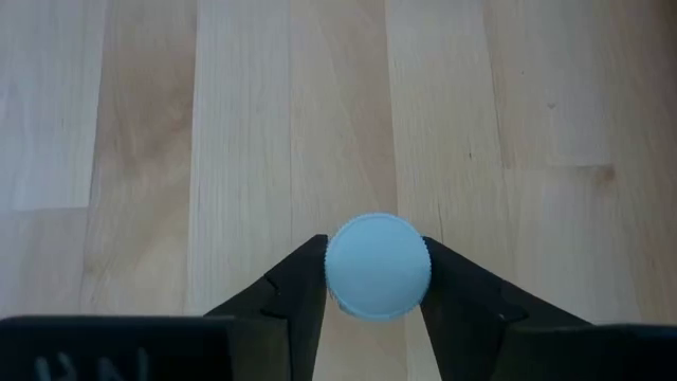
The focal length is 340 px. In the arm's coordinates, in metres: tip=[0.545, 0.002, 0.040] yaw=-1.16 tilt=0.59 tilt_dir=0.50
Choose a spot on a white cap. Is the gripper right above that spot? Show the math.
White cap: at (377, 264)
Where the gripper would land: (373, 253)
Error right in the image: about 0.000 m
Error up in the image: about -0.003 m
Image right, in the arm's axes = (cos(yaw), sin(yaw)) = (cos(-1.16), sin(-1.16)) = (0.399, -0.917)
Image up, in the arm's axes = (-sin(yaw), cos(yaw)) = (0.917, 0.399)
Move = error right * image right + error up * image up = 0.000 * (0.399, -0.917) + (-0.003) * (0.917, 0.399) = (-0.003, -0.001) m
New position = tip + move = (0.545, 0.002) + (-0.003, -0.001) = (0.542, 0.001) m
Distance to move = sqrt((-0.003)^2 + (-0.001)^2) = 0.003 m
Lined up (within 0.02 m)? 0.003 < 0.02, so yes
